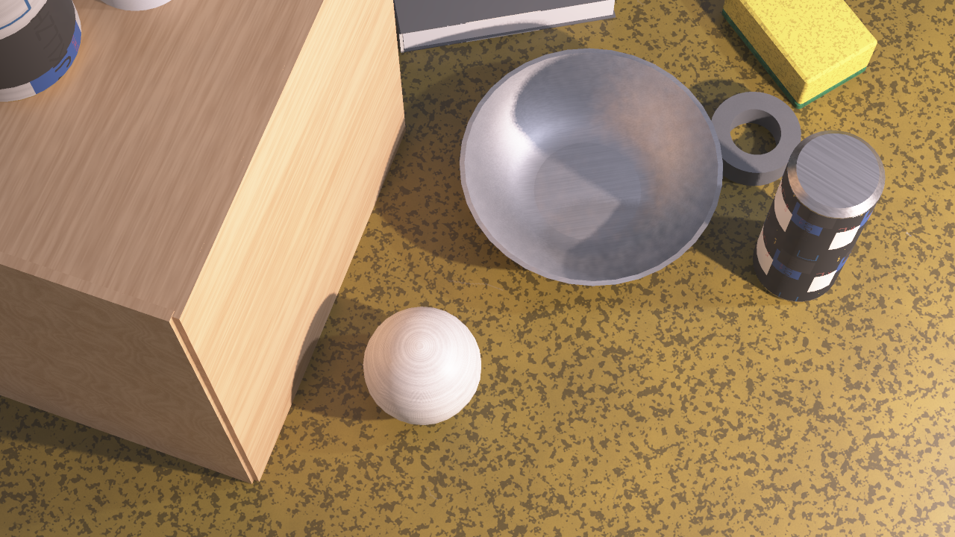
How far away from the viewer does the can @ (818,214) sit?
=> about 88.8 centimeters
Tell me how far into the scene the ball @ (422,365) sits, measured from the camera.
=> about 92.2 centimeters
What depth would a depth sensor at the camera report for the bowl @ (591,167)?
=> about 103.8 centimeters
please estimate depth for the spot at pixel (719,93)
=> about 106.2 centimeters
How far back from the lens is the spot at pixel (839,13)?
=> about 104.1 centimeters
